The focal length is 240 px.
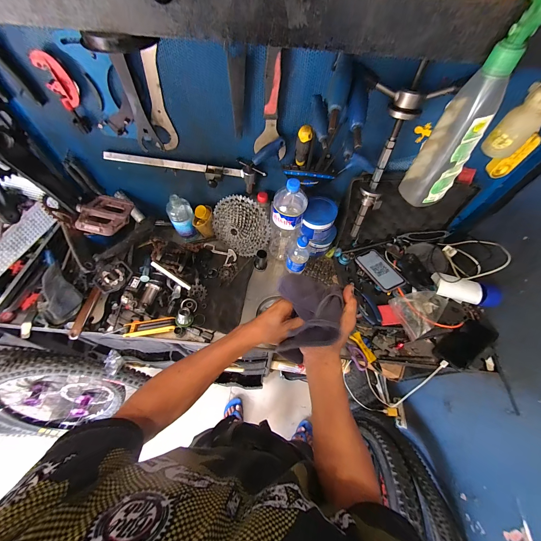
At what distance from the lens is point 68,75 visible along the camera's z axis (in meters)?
0.49

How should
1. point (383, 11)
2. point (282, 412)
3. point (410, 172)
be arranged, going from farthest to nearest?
point (282, 412), point (410, 172), point (383, 11)

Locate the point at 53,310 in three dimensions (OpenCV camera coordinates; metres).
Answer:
(-0.549, 0.102, 0.613)

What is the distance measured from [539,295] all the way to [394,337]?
347 millimetres

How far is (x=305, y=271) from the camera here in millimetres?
797

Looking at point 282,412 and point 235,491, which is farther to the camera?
point 282,412

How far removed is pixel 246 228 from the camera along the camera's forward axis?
2.388 ft

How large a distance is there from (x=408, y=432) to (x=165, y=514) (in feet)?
3.59

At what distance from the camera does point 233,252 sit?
809mm

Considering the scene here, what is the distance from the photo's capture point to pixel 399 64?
424mm

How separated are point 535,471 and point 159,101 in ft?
3.90

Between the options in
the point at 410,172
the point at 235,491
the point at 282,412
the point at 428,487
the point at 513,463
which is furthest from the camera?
the point at 282,412

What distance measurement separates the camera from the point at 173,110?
55.2 centimetres

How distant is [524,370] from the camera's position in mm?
602

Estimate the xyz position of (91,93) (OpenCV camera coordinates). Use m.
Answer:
(-0.385, -0.381, 0.521)

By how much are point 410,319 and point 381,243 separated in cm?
25.9

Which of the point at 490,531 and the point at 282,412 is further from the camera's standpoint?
the point at 282,412

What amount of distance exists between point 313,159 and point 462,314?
59.0 cm

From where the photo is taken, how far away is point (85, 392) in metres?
1.03

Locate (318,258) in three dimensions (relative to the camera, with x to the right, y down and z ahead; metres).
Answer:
(0.161, -0.040, 0.814)

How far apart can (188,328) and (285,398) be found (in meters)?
0.95

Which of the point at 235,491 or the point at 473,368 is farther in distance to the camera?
the point at 473,368

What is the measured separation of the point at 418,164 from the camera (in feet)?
1.23
